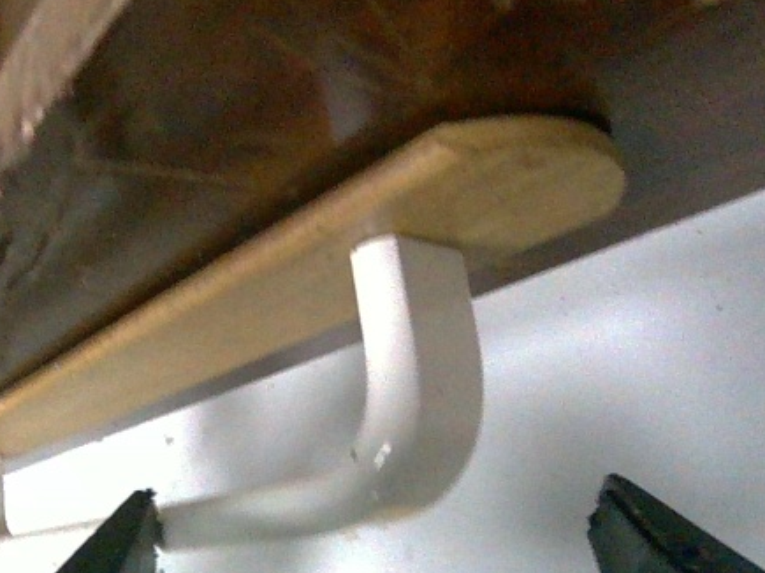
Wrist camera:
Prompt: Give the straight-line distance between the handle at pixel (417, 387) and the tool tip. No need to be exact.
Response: Approximately 3 centimetres.

